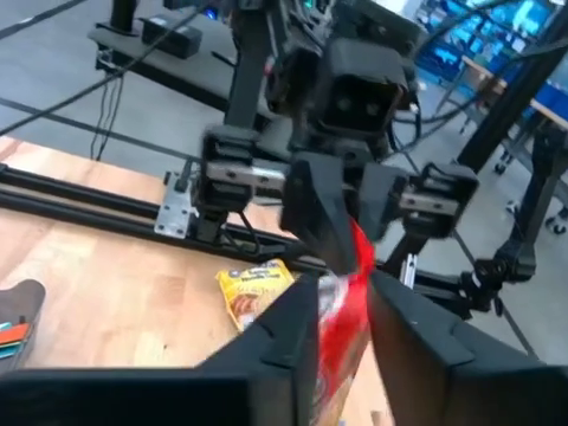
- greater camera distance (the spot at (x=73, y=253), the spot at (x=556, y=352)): the spot at (x=556, y=352)
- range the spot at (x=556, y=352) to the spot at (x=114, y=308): 273.4 centimeters
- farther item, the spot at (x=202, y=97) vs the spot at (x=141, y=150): the spot at (x=141, y=150)
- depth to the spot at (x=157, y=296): 56.1 centimeters
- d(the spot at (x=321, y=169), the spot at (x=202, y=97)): 75.0 centimeters
